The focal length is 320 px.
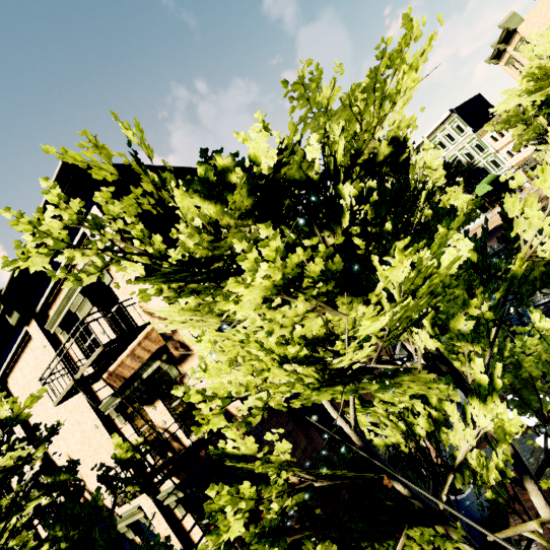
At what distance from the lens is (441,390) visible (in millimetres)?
4859

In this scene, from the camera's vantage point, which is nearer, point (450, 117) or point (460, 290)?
point (460, 290)

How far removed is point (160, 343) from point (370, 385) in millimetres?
5854

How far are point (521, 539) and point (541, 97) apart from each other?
20.9 meters

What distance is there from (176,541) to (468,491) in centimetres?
845

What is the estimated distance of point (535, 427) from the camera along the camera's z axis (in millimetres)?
7081

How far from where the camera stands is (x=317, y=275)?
3411mm

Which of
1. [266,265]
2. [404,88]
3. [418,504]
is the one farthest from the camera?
[418,504]

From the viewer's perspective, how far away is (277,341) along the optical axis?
4.55m

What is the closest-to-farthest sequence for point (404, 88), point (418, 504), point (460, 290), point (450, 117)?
1. point (404, 88)
2. point (418, 504)
3. point (460, 290)
4. point (450, 117)

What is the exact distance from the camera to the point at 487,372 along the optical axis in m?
4.78

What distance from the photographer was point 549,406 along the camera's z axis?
5.16 meters

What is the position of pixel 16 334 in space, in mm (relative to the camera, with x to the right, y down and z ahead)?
(-9116, 2047, 11267)

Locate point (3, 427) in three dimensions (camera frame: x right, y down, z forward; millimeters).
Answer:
(-11640, 6472, 13916)

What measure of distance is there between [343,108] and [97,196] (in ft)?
10.7

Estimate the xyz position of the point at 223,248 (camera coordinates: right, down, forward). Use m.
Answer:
(-0.61, -0.33, 3.79)

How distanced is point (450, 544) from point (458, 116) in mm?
52240

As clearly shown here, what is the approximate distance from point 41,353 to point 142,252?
9.63m

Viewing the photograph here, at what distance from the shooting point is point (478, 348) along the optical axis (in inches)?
261

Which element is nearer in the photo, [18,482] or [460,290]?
[18,482]

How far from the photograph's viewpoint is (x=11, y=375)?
1229cm

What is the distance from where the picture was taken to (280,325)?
354 cm

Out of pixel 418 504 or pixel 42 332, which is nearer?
pixel 418 504
